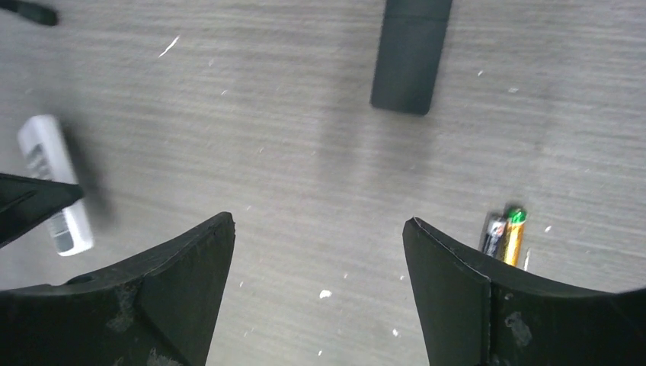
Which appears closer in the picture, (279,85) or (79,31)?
(279,85)

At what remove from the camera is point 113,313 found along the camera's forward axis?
2.51 inches

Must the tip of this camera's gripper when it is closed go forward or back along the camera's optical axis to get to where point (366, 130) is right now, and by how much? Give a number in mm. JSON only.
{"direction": "forward", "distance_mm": 83}

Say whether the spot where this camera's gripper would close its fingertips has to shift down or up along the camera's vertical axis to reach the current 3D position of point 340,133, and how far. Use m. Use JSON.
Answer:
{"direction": "up", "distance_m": 0.054}

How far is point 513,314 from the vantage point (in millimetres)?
64

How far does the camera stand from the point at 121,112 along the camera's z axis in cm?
30.2

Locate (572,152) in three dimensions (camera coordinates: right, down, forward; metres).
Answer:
(0.148, -0.019, 0.195)

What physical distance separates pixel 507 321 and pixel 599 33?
0.19m

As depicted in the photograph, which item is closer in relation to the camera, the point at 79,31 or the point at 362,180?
the point at 362,180

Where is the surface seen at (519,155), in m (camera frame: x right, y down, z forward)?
(0.122, -0.018, 0.205)

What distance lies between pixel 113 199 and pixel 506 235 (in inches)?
14.03

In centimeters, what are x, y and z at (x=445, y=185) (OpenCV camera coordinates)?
(8.2, 0.1, 22.4)

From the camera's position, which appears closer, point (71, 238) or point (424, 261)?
point (424, 261)

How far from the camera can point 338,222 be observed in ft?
0.85

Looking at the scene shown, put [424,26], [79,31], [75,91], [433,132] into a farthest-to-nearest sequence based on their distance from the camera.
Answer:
[75,91], [79,31], [433,132], [424,26]

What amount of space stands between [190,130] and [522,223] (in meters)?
0.26

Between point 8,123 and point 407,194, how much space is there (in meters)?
0.43

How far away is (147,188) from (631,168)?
14.58 inches

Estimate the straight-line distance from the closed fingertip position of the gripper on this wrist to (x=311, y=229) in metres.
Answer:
0.12

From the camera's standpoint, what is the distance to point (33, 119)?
1.035ft

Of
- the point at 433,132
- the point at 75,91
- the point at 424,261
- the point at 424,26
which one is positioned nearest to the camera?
the point at 424,261

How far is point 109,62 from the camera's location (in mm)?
291

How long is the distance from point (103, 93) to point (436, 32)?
29.3cm

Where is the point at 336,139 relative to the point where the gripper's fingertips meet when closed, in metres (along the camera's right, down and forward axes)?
(0.011, -0.050, 0.092)

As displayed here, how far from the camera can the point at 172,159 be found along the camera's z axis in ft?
0.97

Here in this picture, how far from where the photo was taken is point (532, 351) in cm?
6.1

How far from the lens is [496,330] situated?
0.232 ft
